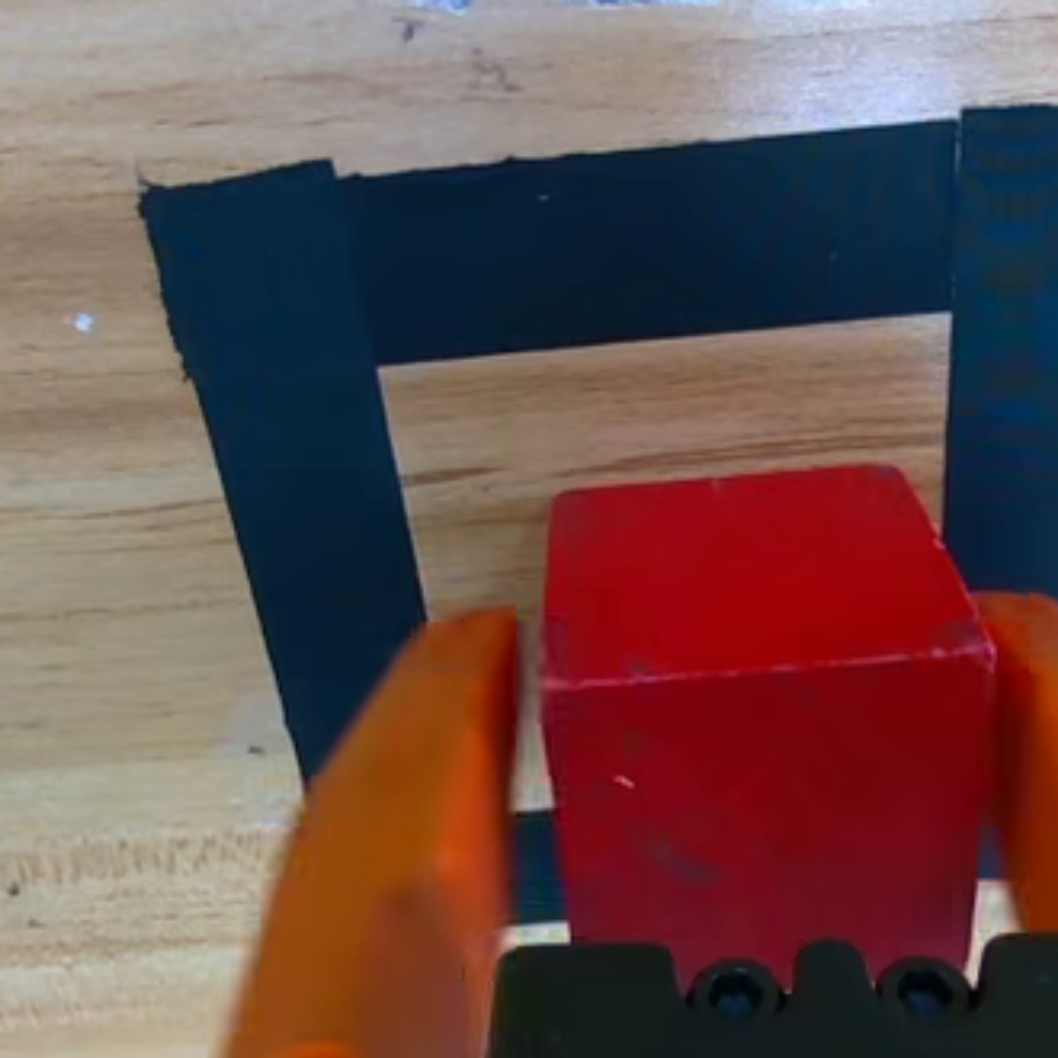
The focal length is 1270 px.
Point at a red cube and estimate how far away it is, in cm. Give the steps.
Location: (767, 649)
Endpoints: (546, 724), (989, 724)
Apparent size = 989 - 546 = 443 px
Physical size ≈ 4.0 cm
Depth = focal length * physical size / apparent size = 1270 * 4.0 / 443 = 11.5 cm
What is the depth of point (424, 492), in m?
0.143
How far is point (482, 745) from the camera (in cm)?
11.6
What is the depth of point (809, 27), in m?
0.121
